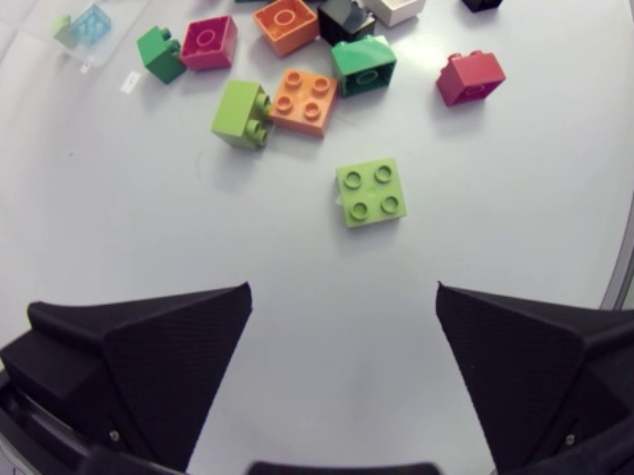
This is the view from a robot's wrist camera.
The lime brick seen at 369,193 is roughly 1.3 in across.
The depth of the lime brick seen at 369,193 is 6.0 in.
